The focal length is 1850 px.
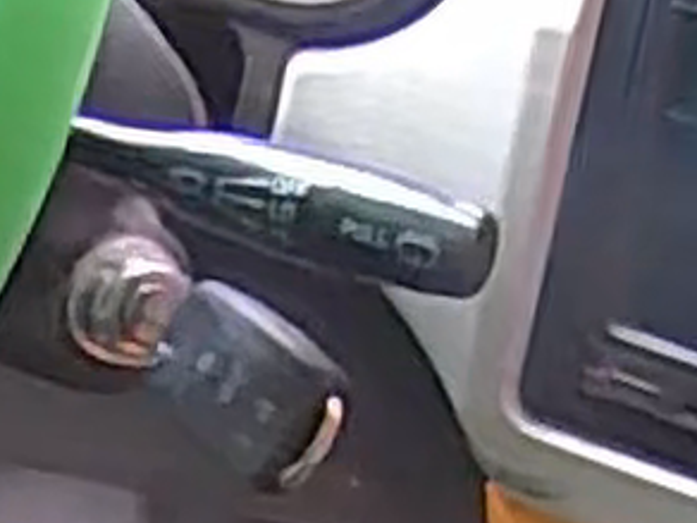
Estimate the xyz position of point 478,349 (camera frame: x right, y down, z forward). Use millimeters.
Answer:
(35, 24, 505)

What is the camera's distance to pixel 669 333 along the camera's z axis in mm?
481

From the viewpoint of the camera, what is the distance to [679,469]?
1.596 ft

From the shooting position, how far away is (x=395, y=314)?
0.510m

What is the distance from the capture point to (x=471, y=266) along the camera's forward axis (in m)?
0.401

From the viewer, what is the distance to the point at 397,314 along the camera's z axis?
0.507 meters

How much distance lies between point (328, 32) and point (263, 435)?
142 mm

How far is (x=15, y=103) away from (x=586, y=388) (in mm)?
243

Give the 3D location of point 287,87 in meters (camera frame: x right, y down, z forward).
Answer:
(-0.017, -0.049, 0.527)

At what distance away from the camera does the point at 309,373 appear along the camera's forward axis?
0.425 m

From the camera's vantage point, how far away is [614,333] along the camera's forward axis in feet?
1.596

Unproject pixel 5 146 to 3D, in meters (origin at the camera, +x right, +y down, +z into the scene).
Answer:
(-0.051, -0.017, 0.284)

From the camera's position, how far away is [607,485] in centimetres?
50.1

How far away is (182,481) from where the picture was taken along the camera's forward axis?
2.536 ft

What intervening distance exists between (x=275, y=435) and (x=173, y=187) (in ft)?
0.199
